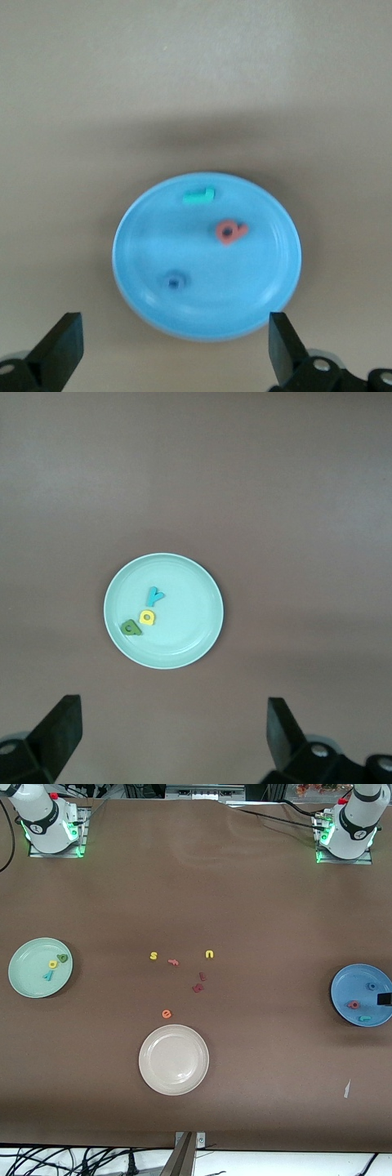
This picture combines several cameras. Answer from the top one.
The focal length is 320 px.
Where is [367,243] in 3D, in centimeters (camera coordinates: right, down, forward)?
(19.0, 5.2, 34.8)

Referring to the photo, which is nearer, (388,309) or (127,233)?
(127,233)

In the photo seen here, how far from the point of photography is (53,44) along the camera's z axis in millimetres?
296

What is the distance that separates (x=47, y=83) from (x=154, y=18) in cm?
11.9

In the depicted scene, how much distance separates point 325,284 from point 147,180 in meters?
0.24

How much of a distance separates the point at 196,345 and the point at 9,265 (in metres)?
0.25

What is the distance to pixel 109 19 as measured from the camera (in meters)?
0.29

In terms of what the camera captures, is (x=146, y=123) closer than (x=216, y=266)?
Yes

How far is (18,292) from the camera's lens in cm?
38.0

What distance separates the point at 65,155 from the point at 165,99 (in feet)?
0.39

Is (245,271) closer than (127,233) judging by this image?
No

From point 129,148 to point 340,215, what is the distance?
0.23m

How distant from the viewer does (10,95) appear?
0.31m

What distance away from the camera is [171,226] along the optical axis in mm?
341

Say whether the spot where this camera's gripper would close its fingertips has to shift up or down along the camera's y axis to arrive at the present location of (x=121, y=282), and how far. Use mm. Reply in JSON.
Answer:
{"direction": "down", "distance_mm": 29}

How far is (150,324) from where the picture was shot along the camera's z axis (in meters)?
0.39

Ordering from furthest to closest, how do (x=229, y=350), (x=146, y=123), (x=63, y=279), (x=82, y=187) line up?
(x=229, y=350)
(x=63, y=279)
(x=82, y=187)
(x=146, y=123)

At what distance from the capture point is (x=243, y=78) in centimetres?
30.1

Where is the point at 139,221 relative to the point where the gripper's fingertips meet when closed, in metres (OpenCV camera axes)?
(-0.049, -0.037, 0.167)

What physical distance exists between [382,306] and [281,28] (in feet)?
1.08

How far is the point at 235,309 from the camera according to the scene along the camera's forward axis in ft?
1.20

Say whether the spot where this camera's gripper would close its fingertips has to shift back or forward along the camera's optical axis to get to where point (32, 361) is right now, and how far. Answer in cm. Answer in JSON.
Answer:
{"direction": "back", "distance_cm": 5.1}

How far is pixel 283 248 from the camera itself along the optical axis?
337 millimetres

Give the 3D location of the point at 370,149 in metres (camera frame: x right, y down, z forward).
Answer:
(0.176, -0.046, 0.317)

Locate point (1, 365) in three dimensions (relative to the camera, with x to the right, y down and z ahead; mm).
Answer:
(-64, 56, 103)

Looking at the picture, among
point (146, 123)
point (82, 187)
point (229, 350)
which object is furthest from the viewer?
point (229, 350)

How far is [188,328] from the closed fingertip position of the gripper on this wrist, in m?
0.22
